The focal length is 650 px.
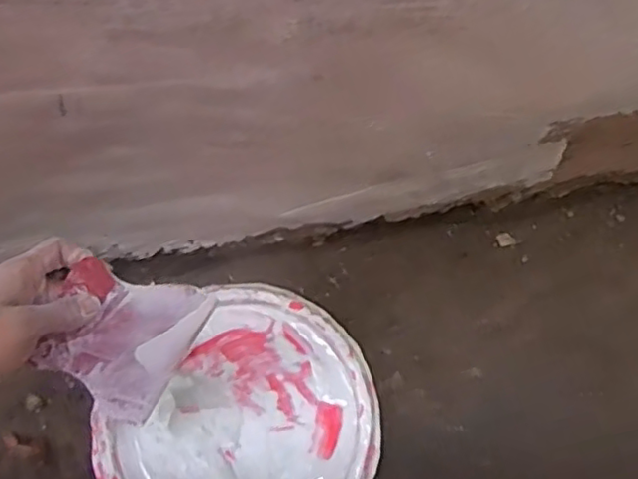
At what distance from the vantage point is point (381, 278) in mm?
823

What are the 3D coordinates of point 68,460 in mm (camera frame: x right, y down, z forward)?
(-276, 245, 713)

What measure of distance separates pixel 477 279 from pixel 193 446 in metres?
0.405

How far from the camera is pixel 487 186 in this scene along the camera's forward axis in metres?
0.757

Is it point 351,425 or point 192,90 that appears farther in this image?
point 351,425

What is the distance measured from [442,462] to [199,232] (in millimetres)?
387

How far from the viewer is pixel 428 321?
0.808 meters

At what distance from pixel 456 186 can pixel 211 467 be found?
0.417m

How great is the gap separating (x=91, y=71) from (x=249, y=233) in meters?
0.326

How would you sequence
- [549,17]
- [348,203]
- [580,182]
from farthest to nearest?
[580,182] > [348,203] > [549,17]

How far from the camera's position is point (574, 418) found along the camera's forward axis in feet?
2.544

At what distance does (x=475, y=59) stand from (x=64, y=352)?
395 mm

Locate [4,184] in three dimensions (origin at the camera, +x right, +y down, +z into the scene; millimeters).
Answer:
(-275, -48, 563)

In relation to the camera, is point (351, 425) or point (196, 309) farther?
point (351, 425)

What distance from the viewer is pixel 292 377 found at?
75.7 centimetres

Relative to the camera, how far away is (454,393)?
30.28 inches

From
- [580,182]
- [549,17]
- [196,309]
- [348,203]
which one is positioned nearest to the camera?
[549,17]

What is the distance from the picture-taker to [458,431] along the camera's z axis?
0.766 metres

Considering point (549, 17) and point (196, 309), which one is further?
point (196, 309)

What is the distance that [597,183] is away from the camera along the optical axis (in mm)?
832

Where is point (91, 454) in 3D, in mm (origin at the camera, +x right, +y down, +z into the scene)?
(-252, 239, 715)

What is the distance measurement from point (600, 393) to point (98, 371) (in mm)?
597

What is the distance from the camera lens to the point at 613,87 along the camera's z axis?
0.594m
